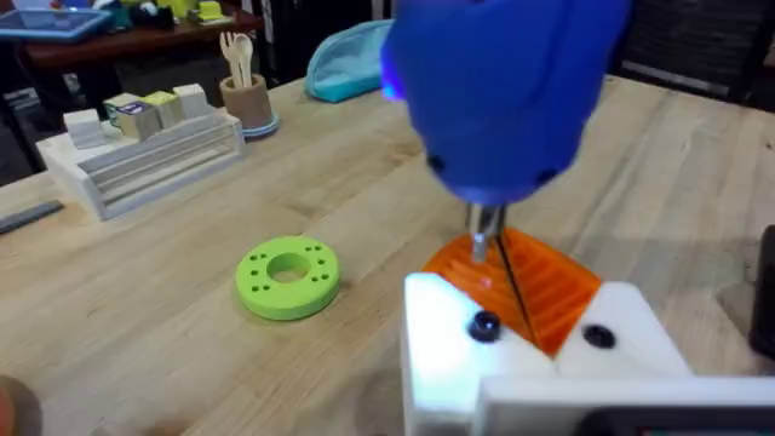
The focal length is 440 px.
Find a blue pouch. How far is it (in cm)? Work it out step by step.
Position in the image: (343, 68)
Edges: (339, 101), (352, 27)
Apparent size = sqrt((352 - 339)^2 + (101 - 27)^2) = 75 px
Physical size: about 11.7 cm
Depth = focal length * physical size / apparent size = 440 * 11.7 / 75 = 68.6 cm
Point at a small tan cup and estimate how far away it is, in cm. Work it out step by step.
Position in the image: (246, 101)
Edges: (226, 106), (267, 97)
Apparent size = sqrt((267 - 226)^2 + (106 - 97)^2) = 42 px
Physical size: about 5.5 cm
Depth = focal length * physical size / apparent size = 440 * 5.5 / 42 = 57.6 cm
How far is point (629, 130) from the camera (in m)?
0.667
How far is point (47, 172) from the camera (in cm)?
52.0
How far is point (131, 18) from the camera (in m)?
1.355
